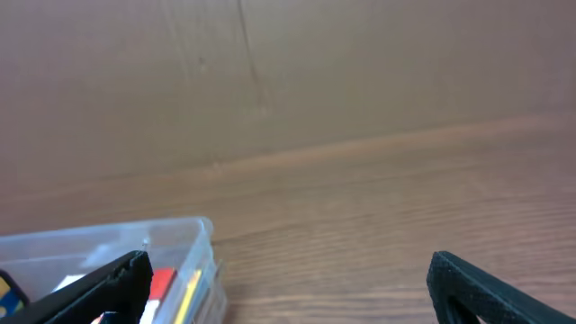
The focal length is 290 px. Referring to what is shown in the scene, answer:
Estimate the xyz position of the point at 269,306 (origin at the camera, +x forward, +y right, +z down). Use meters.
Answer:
(0.300, -0.016, 0.150)

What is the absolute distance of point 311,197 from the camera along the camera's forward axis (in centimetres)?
46.1

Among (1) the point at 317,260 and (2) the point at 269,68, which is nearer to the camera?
(1) the point at 317,260

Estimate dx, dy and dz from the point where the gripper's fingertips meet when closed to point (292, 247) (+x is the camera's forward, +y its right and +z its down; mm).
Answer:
(277, 9, 75)

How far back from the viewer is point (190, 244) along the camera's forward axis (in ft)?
1.005

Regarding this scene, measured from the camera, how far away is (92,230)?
1.031 ft

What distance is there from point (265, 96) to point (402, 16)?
299mm

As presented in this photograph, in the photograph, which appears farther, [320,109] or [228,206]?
[320,109]

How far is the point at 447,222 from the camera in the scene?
0.353 m

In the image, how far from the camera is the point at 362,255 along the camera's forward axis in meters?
0.335

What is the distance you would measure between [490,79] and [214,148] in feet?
1.918

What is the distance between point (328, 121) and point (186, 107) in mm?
306

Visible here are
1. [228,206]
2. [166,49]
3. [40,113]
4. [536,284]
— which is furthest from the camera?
[40,113]

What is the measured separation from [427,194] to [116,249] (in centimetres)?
40.1

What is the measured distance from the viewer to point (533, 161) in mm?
426

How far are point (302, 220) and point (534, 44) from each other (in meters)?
0.540

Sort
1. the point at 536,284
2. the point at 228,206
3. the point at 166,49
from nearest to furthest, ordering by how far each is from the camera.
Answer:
the point at 536,284 < the point at 228,206 < the point at 166,49

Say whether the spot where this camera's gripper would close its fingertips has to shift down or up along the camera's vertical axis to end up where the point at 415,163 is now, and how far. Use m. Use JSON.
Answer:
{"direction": "up", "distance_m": 0.031}

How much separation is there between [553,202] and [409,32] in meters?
0.359

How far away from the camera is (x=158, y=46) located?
582 mm

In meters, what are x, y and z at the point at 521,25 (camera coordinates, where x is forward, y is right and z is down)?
(0.522, 0.426, -0.244)

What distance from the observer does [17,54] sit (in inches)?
23.75

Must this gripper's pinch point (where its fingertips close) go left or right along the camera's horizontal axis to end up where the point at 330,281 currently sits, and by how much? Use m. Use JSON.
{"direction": "right", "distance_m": 0.049}

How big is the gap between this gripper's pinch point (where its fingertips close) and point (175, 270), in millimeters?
219

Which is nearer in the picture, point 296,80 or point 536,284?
point 536,284

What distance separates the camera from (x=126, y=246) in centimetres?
31.9

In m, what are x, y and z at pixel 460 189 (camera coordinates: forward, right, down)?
(0.404, 0.244, 0.040)
